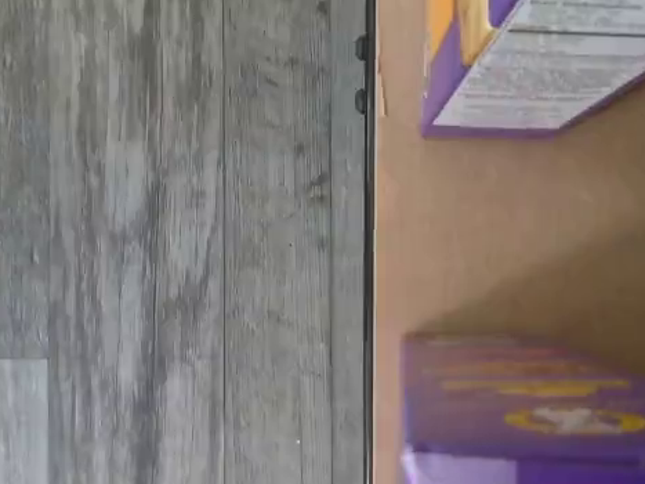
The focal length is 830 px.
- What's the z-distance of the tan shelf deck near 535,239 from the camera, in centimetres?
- Approx. 29.8cm.
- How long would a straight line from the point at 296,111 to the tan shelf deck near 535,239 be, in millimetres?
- Approx. 128mm.
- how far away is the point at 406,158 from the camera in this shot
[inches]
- Approx. 11.8in.
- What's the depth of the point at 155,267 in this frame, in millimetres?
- Approx. 368mm.
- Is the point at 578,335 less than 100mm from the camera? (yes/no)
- No.
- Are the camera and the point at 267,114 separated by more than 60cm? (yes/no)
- No.
